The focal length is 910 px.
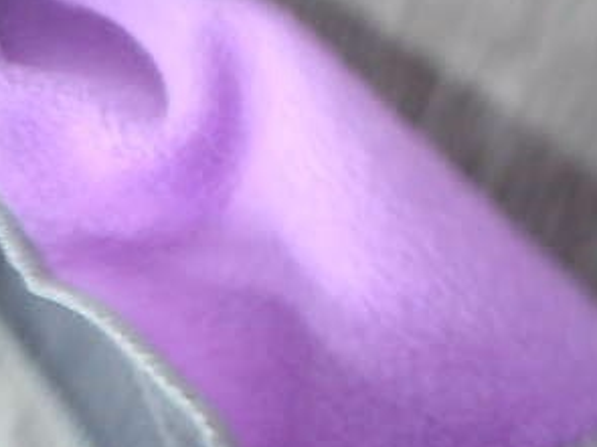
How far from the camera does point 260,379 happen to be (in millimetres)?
154

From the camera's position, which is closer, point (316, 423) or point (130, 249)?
point (316, 423)

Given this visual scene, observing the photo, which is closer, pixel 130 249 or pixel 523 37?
pixel 523 37

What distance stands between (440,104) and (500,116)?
0.046 feet

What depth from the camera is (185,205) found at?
0.205m

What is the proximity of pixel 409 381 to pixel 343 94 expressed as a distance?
2.61 inches

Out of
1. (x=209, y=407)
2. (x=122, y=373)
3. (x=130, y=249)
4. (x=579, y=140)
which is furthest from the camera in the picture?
(x=122, y=373)

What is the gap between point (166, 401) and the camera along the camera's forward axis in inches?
5.77

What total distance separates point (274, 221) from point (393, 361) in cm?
4.7

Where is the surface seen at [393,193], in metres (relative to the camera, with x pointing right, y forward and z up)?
(0.018, 0.172, 0.006)

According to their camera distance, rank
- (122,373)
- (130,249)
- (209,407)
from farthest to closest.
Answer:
(122,373) > (130,249) > (209,407)

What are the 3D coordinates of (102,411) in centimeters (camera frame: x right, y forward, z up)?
(-5.6, 25.6, -5.4)

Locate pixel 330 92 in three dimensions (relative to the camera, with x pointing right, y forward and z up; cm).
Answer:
(0.7, 19.0, 2.7)

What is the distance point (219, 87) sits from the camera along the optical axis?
0.209m

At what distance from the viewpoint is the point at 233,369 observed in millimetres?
155

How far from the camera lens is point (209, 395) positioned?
0.142 m

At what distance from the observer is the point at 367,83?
19.3cm

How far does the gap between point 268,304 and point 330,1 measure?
7.1 centimetres

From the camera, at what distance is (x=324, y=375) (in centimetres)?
15.6

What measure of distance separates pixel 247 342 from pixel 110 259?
1.86 inches

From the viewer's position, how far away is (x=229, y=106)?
0.677ft

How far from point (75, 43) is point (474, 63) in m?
0.121
